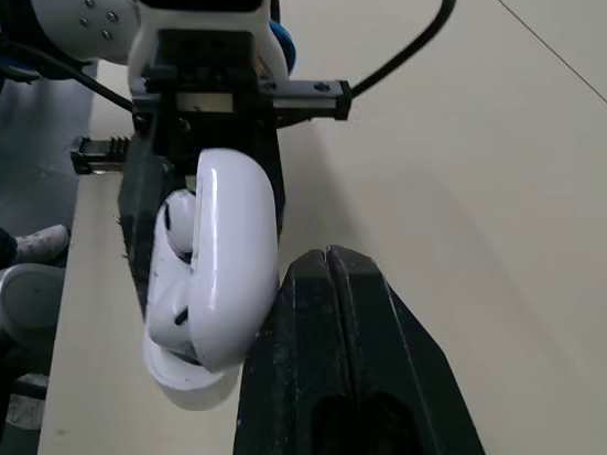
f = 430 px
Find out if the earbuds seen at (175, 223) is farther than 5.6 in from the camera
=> no
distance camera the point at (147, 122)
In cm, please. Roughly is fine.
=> Roughly 14 cm from the viewpoint.
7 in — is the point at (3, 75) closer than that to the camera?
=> no
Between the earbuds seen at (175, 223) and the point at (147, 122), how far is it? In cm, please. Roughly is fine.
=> The distance is about 7 cm.
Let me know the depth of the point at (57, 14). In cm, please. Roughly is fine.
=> It's 22 cm away.
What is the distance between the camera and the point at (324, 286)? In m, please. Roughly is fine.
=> Maybe 0.07 m.
